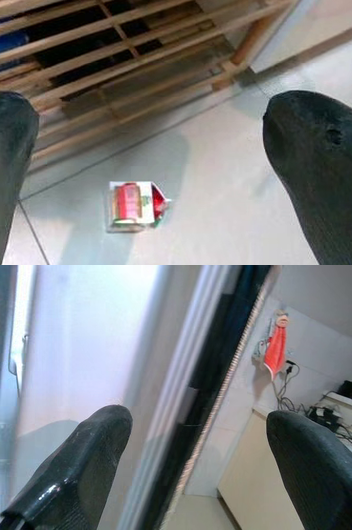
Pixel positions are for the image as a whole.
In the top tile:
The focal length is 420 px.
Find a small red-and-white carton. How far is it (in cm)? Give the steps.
Pixel: (135, 207)
Opposite edges: (108, 206), (168, 206)
Size in the image = 168 - 108 = 60 px
Physical size: about 10.5 cm
Depth = focal length * physical size / size in the image = 420 * 10.5 / 60 = 73.5 cm
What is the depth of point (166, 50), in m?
0.631
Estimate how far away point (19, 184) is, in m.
0.093
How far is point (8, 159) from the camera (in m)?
0.082
